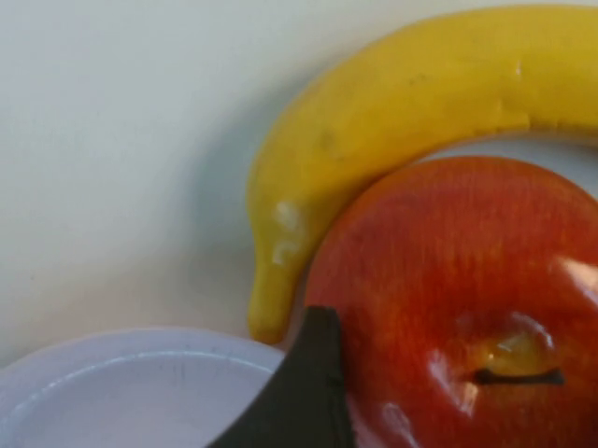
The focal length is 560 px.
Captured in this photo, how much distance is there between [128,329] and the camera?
18.8 cm

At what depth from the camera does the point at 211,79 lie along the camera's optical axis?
181 millimetres

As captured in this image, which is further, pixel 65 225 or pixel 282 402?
pixel 65 225

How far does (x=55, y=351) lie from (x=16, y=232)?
0.042 meters

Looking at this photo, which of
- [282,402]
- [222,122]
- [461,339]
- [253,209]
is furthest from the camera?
[222,122]

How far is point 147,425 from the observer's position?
186 mm

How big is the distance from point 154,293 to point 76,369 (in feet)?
0.114

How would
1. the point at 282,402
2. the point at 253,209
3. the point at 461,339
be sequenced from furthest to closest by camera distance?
the point at 253,209 → the point at 461,339 → the point at 282,402

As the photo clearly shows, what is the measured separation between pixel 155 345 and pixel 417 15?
0.132 m

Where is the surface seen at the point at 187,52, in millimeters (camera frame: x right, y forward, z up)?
(-34, 181, 57)

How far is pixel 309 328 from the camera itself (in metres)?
0.097

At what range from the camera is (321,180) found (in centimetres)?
14.5

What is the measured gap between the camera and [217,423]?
7.26 inches

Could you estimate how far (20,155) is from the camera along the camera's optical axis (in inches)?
7.41

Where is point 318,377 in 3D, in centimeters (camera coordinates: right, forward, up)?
(0.3, 8.0, -2.1)

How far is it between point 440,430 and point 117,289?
125 millimetres

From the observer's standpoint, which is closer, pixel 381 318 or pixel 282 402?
pixel 282 402

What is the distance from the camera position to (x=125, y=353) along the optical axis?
0.184m

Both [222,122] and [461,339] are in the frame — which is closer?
[461,339]

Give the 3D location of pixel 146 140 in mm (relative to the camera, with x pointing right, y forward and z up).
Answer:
(-49, 185, 30)

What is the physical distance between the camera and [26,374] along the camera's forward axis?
0.185 m

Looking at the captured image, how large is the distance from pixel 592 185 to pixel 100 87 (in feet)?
0.516

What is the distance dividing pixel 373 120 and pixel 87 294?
11.3 centimetres
